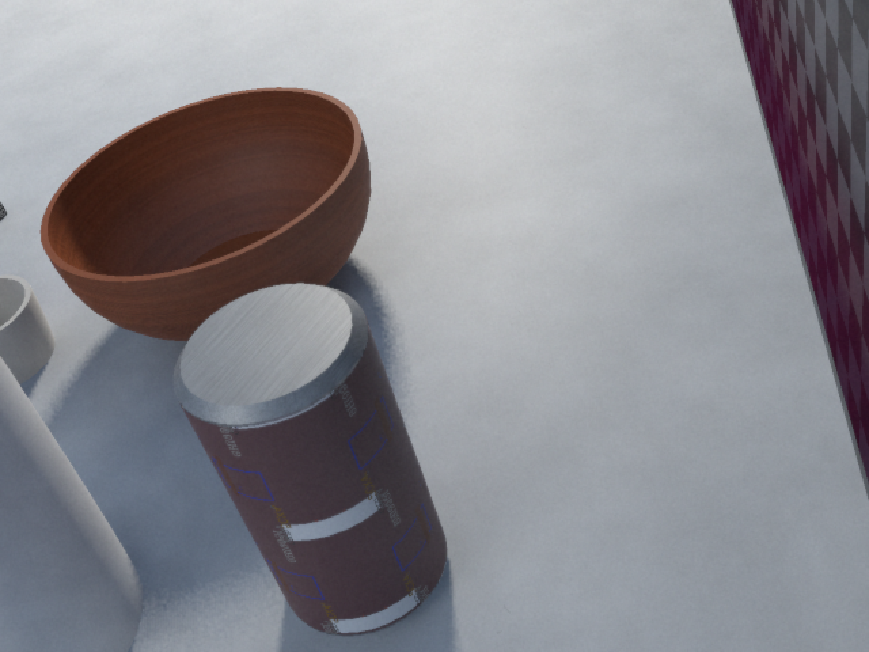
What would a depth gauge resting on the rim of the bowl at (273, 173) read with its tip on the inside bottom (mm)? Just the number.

69

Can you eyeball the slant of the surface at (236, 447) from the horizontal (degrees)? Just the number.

90

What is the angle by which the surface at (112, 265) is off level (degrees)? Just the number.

56

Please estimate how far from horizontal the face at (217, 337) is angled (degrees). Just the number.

0

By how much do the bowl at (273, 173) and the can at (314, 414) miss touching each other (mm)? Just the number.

102

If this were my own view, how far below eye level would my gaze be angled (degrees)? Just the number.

39

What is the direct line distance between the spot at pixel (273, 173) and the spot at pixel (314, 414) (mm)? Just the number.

324

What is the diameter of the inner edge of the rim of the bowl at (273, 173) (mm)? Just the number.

162

